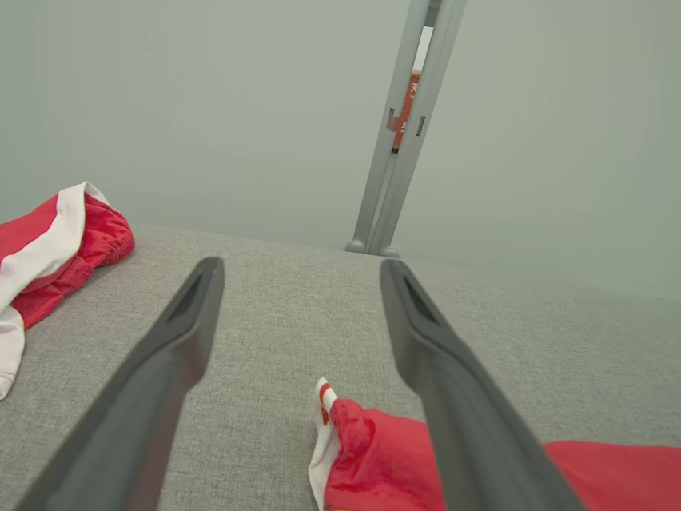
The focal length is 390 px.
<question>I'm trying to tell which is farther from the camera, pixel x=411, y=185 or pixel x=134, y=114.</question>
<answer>pixel x=411, y=185</answer>
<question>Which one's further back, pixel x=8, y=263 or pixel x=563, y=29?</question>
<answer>pixel x=563, y=29</answer>
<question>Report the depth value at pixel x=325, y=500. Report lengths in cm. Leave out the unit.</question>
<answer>18.8</answer>
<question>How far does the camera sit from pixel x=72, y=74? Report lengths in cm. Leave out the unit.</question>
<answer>60.0</answer>
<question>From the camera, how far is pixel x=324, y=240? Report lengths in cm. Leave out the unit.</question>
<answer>81.3</answer>
